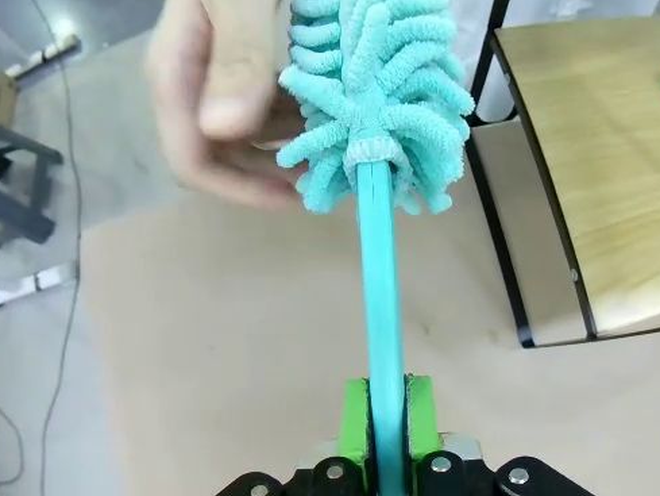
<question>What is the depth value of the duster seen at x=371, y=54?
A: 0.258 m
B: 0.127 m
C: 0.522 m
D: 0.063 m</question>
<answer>B: 0.127 m</answer>
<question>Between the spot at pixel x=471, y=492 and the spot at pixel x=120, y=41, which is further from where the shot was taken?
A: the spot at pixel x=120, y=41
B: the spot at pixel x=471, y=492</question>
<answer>A: the spot at pixel x=120, y=41</answer>
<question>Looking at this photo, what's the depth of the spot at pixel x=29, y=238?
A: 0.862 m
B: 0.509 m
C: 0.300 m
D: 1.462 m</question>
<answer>D: 1.462 m</answer>
